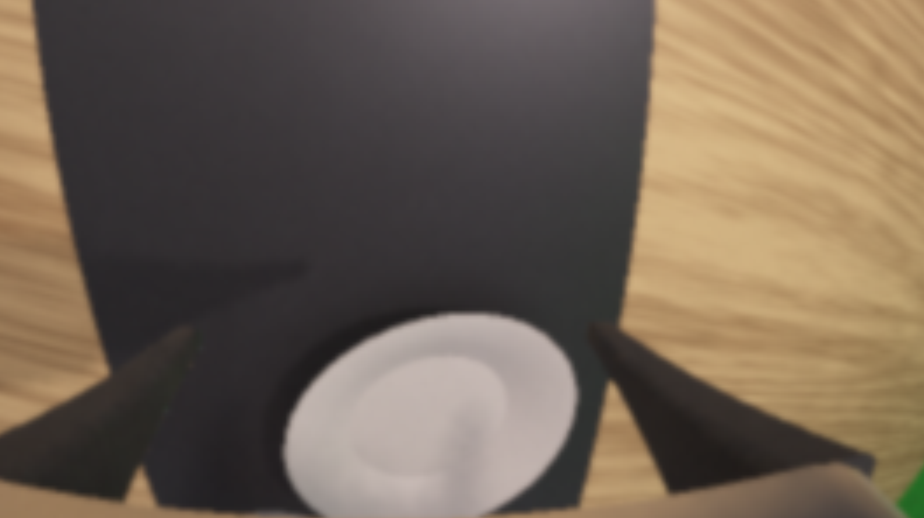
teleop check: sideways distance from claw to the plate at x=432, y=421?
0.8 in to the right.
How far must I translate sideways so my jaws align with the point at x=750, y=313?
9.2 in to the right.
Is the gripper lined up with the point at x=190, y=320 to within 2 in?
Nope.
